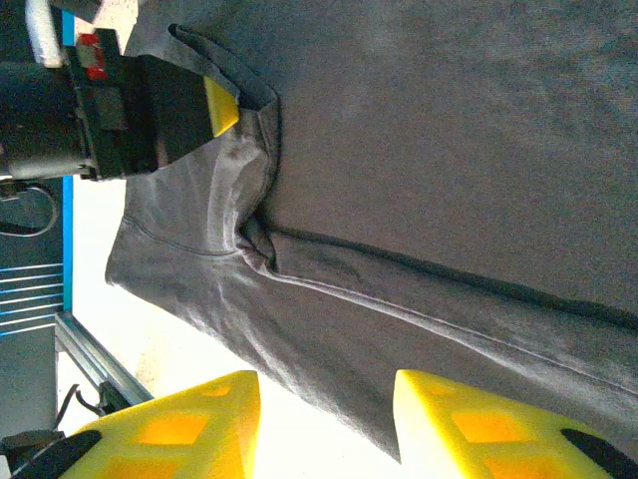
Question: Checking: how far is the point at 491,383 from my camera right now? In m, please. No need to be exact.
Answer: 0.20m

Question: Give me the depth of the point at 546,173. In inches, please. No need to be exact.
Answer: 7in

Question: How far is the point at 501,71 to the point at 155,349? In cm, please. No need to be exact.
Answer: 43cm

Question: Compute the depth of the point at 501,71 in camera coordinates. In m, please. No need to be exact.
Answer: 0.19m

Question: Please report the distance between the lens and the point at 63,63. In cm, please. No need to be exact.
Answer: 20cm

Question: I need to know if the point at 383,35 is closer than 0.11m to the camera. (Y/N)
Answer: N

